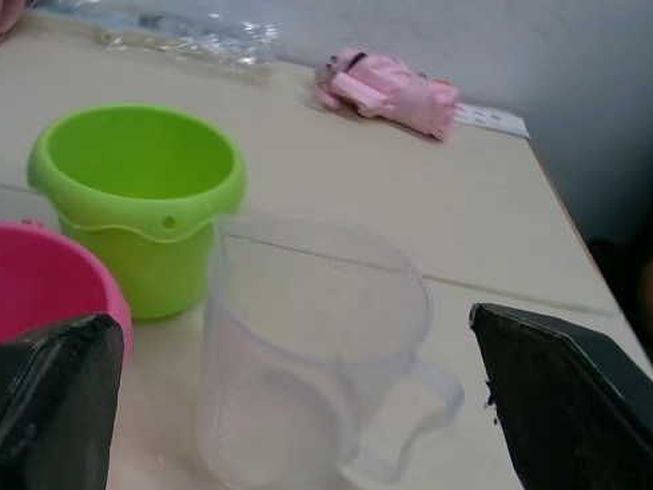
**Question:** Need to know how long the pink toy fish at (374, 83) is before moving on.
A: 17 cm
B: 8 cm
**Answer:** A: 17 cm

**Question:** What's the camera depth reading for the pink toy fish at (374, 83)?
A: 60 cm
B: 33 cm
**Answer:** A: 60 cm

